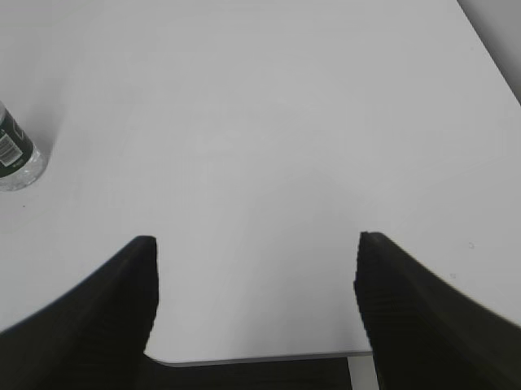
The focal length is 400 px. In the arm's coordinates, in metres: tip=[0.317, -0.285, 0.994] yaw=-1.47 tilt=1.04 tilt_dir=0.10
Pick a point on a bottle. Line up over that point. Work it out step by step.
Bottle: at (22, 162)
Where the gripper would land: (256, 386)
Gap right in the image ~ -0.232 m
Gap up in the image ~ 0.203 m
Image right, in the arm's axes = (cos(yaw), sin(yaw)) = (cos(-1.47), sin(-1.47)) = (0.101, -0.995)
Image up, in the arm's axes = (-sin(yaw), cos(yaw)) = (0.995, 0.101)
Move = gap right * image right + gap up * image up = -0.232 * (0.101, -0.995) + 0.203 * (0.995, 0.101) = (0.179, 0.251) m
Goal = tip + move = (0.317, -0.285) + (0.179, 0.251) = (0.496, -0.034) m
Distance to move = sqrt(0.179**2 + 0.251**2) = 0.308 m
Lined up before moving (within 0.02 m)? 0.308 >= 0.02, so no
